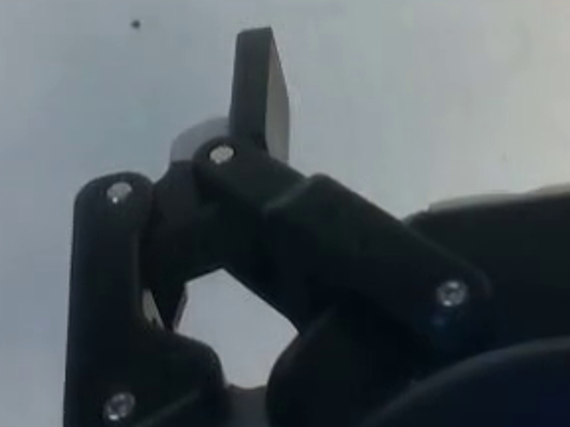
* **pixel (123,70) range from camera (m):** 0.393
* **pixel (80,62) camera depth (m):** 0.393
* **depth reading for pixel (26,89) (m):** 0.401
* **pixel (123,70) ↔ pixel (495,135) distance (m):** 0.125
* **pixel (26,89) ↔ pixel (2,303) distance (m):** 0.096
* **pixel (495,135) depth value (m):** 0.398
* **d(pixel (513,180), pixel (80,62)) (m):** 0.150
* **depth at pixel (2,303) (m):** 0.457
